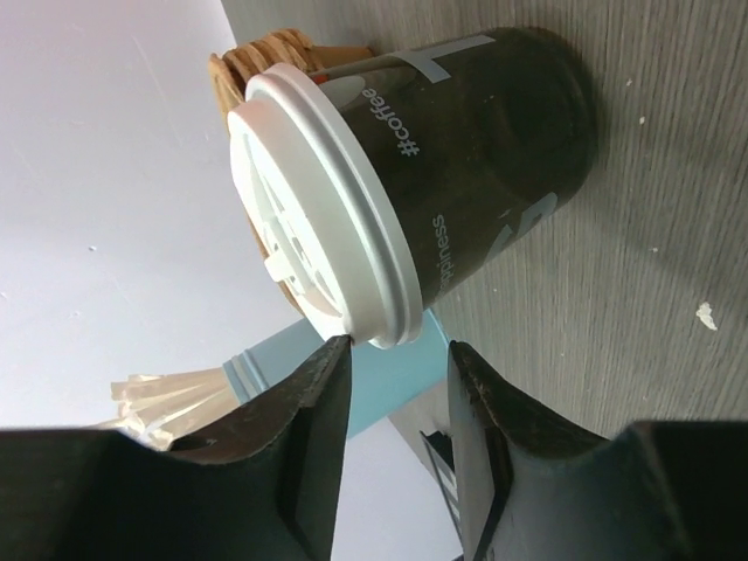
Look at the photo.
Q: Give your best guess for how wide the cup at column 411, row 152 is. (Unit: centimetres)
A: 7.0 cm
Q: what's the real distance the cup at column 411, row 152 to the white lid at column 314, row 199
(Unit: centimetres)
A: 2.7 cm
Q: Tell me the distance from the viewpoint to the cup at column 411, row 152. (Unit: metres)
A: 0.124 m
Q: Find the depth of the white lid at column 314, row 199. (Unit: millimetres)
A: 116 mm
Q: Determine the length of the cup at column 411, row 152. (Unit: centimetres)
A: 11.7 cm
